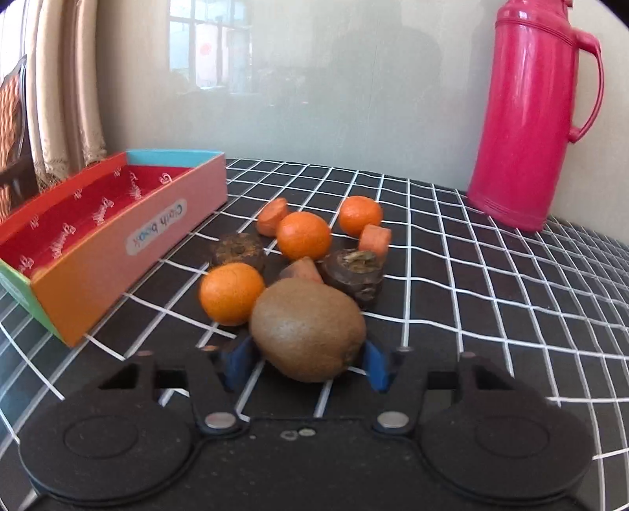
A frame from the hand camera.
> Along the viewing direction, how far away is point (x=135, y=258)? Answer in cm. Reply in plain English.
The distance between the lens and point (x=135, y=258) is 19.6 cm.
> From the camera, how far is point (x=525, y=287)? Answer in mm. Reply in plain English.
The distance from the camera to point (x=525, y=287) is 218 mm.
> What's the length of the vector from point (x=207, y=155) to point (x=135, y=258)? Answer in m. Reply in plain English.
Between point (x=207, y=155) and point (x=135, y=258), the distance is 0.155 m.
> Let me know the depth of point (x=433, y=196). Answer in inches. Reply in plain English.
The camera sees point (x=433, y=196) at a depth of 14.6 in.
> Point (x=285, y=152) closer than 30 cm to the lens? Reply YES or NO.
NO
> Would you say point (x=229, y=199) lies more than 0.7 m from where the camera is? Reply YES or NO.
NO
